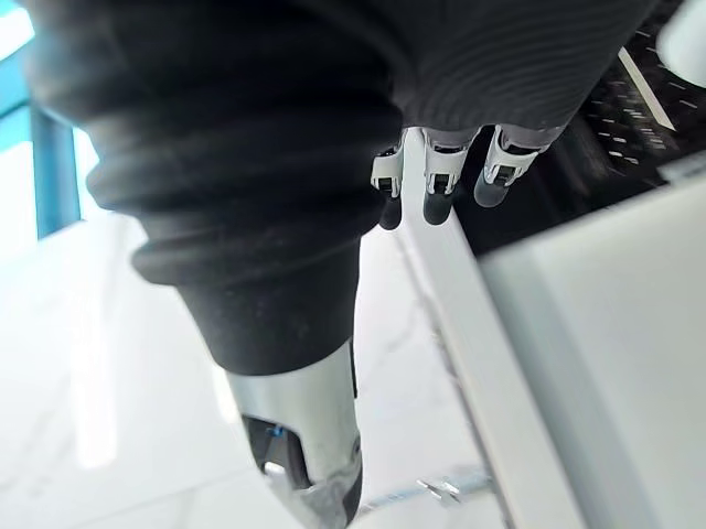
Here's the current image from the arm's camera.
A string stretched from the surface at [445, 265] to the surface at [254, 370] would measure 0.235 metres.
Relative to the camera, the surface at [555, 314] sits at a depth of 0.285 metres.
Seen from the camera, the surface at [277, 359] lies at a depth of 0.067 metres.
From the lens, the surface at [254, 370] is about 0.067 metres away.
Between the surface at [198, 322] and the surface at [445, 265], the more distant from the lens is the surface at [445, 265].
